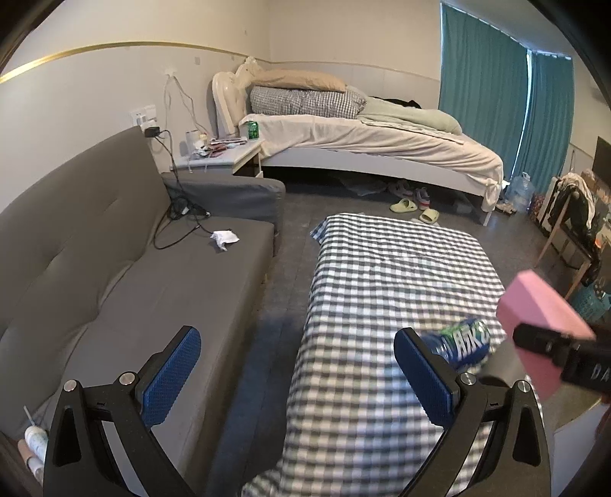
Of the surface at x=368, y=133 and the surface at x=123, y=275, the more distant from the viewpoint is the surface at x=368, y=133.
The range from the camera to the surface at x=397, y=74 is 78.0 inches.
The camera is separated from the surface at x=124, y=137 by 24.1 inches.
Between the surface at x=124, y=137 and the surface at x=368, y=133, the distance is 53.2 inches.
In this image, the depth of the surface at x=210, y=181 is roughly 34.2 inches.
The distance between the lens and the surface at x=97, y=210 is 21.5 inches.
From the look of it, the surface at x=452, y=413 is 2.1 inches from the camera.
